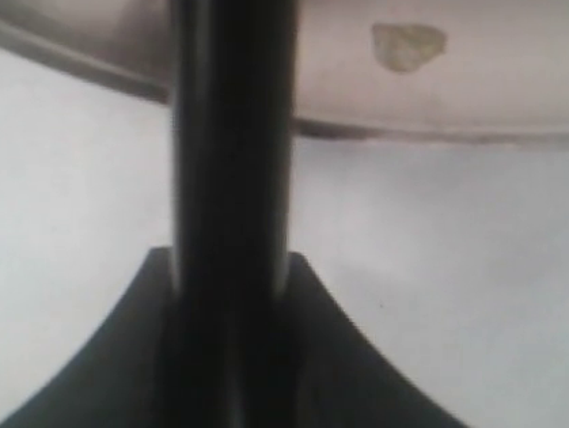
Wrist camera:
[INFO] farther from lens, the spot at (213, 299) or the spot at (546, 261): The spot at (546, 261)
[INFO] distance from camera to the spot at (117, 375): 0.08 metres
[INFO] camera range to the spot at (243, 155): 0.09 metres
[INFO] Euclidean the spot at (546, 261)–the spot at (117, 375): 0.10 metres
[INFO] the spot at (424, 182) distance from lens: 0.14 metres
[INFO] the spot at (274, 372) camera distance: 0.10 metres
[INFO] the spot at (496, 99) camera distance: 0.12 metres
